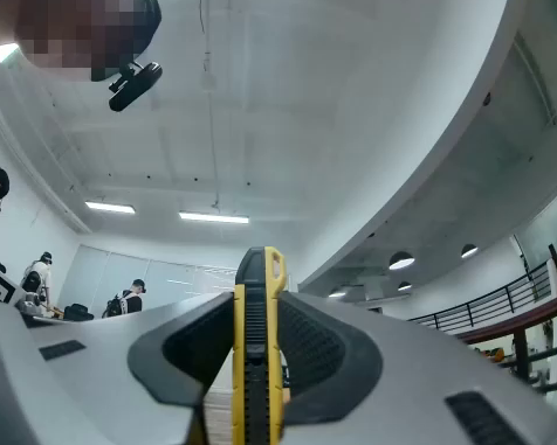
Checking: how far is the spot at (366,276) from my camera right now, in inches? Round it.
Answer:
Somewhere near 237 inches.
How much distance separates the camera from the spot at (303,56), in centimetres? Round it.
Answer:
The depth is 171 centimetres.
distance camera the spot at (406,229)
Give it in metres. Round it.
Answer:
Looks like 4.75 metres.
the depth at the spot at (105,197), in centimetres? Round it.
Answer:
Estimated at 327 centimetres.
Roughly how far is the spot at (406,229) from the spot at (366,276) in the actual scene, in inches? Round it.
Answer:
It comes to 86 inches.
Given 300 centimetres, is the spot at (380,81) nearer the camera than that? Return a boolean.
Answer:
true
